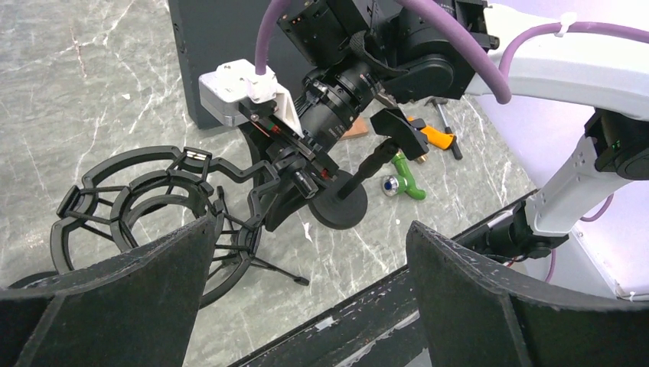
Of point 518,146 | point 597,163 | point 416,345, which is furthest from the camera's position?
point 518,146

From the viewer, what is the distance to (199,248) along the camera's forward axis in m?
0.128

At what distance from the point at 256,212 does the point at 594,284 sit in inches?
31.16

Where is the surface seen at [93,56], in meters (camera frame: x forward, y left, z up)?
(0.531, 0.374, 0.209)

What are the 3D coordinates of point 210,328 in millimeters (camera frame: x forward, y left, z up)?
(430, 148, -187)

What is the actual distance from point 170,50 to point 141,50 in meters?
0.047

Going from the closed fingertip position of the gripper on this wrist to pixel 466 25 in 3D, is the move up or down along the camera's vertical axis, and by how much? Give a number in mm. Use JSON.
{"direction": "up", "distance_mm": 148}

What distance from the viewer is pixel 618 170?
0.343 meters

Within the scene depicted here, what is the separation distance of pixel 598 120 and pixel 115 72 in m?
0.678

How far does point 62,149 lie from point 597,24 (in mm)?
624

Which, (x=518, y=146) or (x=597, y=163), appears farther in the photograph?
(x=518, y=146)

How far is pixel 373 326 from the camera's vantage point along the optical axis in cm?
50.7

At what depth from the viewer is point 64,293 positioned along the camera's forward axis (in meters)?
0.064

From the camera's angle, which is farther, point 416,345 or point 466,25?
point 416,345

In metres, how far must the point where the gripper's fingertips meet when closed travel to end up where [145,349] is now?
0.078

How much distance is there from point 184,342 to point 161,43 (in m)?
0.616

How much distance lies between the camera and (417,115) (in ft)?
2.460

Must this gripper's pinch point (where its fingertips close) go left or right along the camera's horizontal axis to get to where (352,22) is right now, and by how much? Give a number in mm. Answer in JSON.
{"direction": "right", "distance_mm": 29}

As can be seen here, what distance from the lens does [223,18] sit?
0.430 m

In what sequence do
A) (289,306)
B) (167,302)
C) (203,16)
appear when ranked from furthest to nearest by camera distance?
(289,306), (203,16), (167,302)

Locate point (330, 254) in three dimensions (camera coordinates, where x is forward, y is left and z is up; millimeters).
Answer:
(532, -11, -112)

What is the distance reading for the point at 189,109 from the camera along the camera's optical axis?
0.514m

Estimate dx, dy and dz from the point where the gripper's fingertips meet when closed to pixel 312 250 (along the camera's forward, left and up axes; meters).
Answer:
(0.376, 0.011, -0.085)

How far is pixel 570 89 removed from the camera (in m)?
0.280

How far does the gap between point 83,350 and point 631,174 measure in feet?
1.514

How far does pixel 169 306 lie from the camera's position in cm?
10.4
